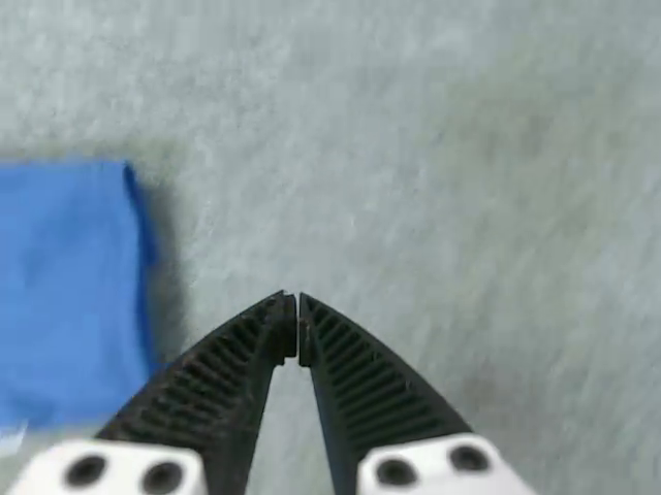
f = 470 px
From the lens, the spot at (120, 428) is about 0.083 meters away.
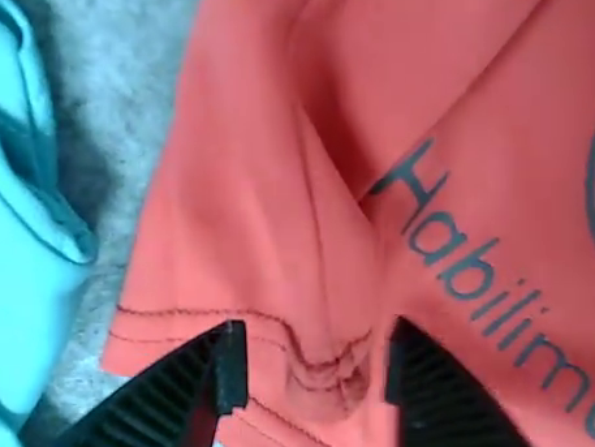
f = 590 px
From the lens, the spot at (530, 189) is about 0.135 meters away.
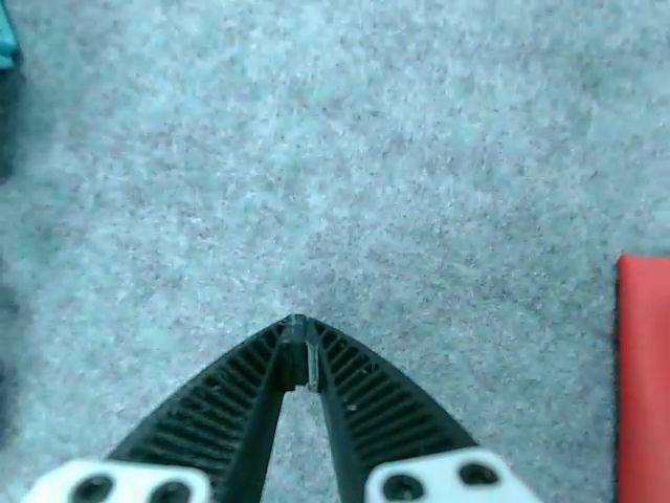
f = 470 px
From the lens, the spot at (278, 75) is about 0.134 meters away.
